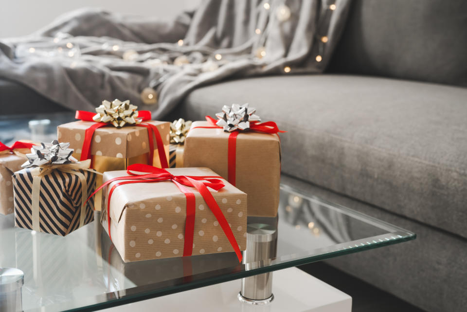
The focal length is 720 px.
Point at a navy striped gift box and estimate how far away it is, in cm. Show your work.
Location: (53, 200)
Edges: (14, 199), (93, 201)
Apparent span = sqrt((93 - 14)**2 + (201 - 199)**2) = 79 px
Physical span ~ 13.0 cm
Distance from the camera = focal length * physical span / apparent span = 720 * 13.0 / 79 = 118.5 cm
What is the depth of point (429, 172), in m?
1.426
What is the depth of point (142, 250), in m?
1.087
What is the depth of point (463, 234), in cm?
137.6
